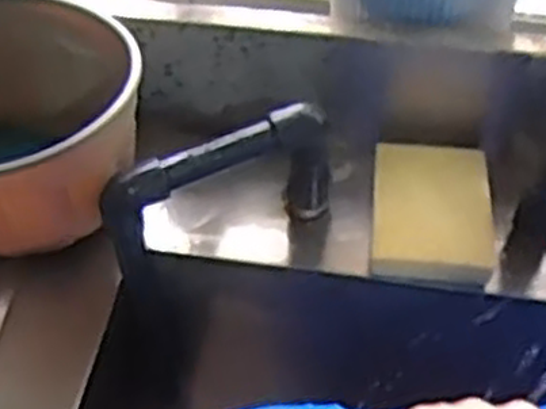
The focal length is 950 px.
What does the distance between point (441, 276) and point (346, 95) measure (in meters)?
0.15

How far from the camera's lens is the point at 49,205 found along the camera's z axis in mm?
566

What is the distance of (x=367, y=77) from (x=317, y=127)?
0.265 ft

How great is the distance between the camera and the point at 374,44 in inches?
24.59

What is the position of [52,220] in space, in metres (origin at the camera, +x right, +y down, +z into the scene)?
(-0.136, 0.010, 0.578)

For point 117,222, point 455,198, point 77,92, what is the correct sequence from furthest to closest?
1. point 77,92
2. point 455,198
3. point 117,222

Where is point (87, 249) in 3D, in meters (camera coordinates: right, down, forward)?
(-0.126, 0.031, 0.639)

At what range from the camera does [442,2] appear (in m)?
0.61

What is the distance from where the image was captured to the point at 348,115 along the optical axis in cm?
68.0

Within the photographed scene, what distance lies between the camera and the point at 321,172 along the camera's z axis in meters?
0.62

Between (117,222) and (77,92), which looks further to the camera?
(77,92)

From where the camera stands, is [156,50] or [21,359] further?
[156,50]

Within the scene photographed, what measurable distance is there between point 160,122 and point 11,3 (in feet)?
0.45

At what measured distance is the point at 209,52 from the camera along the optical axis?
2.111ft

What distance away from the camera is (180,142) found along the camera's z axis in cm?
71.6

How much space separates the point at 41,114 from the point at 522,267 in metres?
0.35

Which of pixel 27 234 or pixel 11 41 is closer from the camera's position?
pixel 27 234

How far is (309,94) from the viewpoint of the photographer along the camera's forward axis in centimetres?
66.4

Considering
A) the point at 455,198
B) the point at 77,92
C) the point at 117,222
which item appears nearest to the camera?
the point at 117,222

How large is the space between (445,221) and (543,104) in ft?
0.35

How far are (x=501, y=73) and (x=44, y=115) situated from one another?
12.60 inches

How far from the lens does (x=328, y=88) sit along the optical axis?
2.165 ft

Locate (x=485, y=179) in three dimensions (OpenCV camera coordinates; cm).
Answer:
(13.8, -1.7, 62.5)
